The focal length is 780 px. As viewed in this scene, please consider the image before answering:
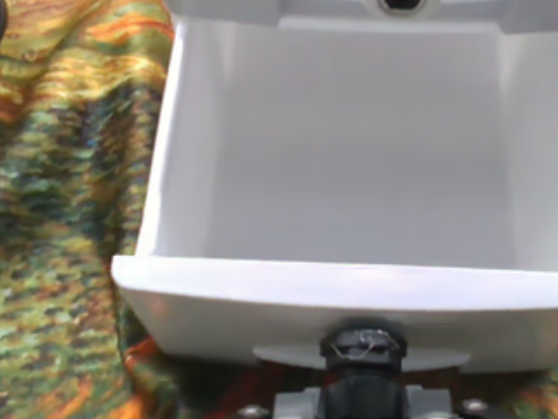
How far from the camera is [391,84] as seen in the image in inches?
14.92

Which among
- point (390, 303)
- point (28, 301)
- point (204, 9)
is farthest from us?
point (28, 301)

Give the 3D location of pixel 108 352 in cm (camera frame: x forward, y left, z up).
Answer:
(32.2, 6.6, -5.6)

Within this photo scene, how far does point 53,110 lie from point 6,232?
0.057 m

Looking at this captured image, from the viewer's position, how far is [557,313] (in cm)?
20.5

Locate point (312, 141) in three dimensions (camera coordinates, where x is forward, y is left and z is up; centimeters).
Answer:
(36.7, -1.5, 3.2)

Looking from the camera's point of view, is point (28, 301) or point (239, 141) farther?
point (239, 141)

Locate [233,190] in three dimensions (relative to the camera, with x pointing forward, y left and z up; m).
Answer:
(0.356, 0.020, 0.009)

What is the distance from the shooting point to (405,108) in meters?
0.373

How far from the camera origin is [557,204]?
0.291 m

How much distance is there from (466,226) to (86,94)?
182 millimetres

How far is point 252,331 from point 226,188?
13.8 centimetres

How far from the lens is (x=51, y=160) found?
352 millimetres

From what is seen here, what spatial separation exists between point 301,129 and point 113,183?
8.7 centimetres

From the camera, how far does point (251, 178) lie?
14.14 inches

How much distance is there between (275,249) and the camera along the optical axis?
34.5 centimetres

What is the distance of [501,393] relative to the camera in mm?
307

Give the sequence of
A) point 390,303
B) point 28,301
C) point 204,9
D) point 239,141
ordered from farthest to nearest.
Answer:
1. point 239,141
2. point 28,301
3. point 204,9
4. point 390,303

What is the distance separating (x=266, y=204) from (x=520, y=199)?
11.3cm

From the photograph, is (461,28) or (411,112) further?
(411,112)

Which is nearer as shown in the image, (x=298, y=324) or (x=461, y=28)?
(x=298, y=324)

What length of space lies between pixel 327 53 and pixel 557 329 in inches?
8.21

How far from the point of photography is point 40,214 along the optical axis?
346 mm
